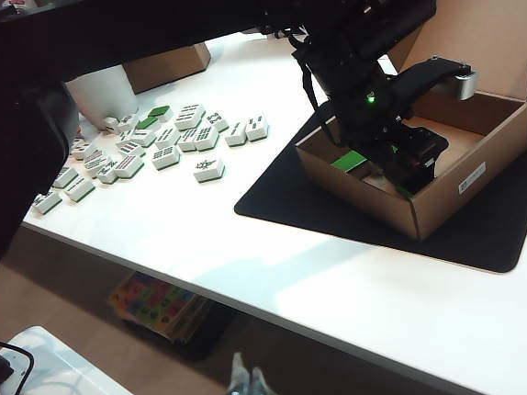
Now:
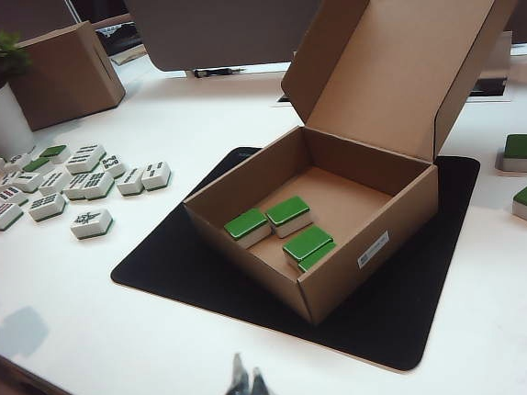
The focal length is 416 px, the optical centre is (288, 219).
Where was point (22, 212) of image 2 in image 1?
[143, 163]
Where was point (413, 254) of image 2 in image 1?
[506, 184]
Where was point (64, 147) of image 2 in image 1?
[168, 107]
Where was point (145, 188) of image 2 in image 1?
[248, 139]
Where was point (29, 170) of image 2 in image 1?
[142, 128]
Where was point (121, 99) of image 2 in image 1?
[208, 63]
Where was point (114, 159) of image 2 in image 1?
[217, 115]
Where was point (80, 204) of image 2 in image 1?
[192, 155]
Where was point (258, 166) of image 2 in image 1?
hidden
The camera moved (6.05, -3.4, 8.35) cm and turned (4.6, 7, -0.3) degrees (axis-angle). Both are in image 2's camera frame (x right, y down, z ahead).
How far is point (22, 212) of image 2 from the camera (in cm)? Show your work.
Same point in image 1: (143, 163)
Lens distortion: small
Without the rotation = (143, 163) rotated by (-4.6, -7, 0.3) degrees = (85, 194)
Parallax in x = 85 - 22 = 63 px
Pixels from centre = 85 - 288 = -203 px
Depth = (focal length * move right - pixels from centre * move ahead) / parallax = (416 * 6.05 - (-203) * 8.35) / 63 = (2516.8 - (-1695.05)) / 63 = 4211.85 / 63 = 66.9 cm
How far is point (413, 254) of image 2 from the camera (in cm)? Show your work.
Same point in image 1: (506, 184)
Lens distortion: small
Without the rotation = (506, 184) rotated by (-4.6, -7, 0.3) degrees = (444, 219)
Parallax in y = 219 - 254 = -35 px
Pixels from centre = 219 - 219 = 0 px
Depth = (focal length * move down - pixels from centre * move ahead) / parallax = (416 * (-3.4) - 0 * 8.35) / (-35) = (-1414.4 - 0) / (-35) = -1414.4 / (-35) = 40.4 cm
